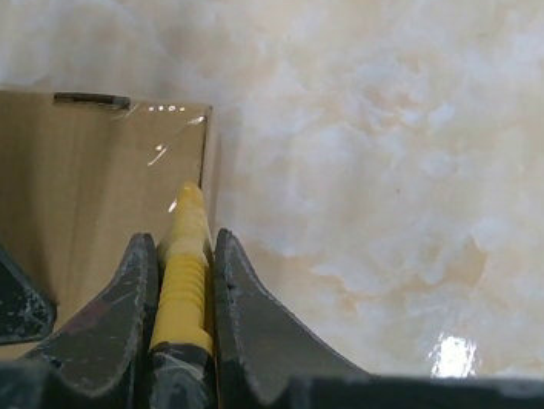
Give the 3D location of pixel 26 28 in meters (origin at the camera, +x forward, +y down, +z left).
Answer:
(0.279, -0.086, 0.120)

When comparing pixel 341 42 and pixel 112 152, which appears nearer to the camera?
pixel 112 152

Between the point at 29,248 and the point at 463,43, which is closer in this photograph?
the point at 29,248

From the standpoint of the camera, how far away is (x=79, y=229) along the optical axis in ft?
0.702

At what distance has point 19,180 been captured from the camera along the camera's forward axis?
217mm

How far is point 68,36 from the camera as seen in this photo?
0.278m

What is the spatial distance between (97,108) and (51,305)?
0.074 metres

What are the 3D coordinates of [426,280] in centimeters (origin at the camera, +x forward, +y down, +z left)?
(26.3, 3.2, -6.4)

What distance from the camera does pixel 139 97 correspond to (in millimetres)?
274

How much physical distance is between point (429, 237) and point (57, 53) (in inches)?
7.50

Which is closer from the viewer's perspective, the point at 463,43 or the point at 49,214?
the point at 49,214

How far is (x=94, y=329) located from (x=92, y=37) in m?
0.222

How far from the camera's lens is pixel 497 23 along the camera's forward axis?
0.913ft

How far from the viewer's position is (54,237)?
0.702 feet

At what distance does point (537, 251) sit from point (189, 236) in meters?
0.180

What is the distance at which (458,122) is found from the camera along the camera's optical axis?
272mm

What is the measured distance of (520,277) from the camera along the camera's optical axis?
0.865ft

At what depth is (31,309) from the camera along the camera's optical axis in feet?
0.668

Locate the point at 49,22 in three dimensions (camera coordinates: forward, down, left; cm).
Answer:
(27.9, -8.9, 10.8)

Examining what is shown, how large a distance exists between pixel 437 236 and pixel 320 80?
8.5 cm

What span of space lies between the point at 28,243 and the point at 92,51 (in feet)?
0.355
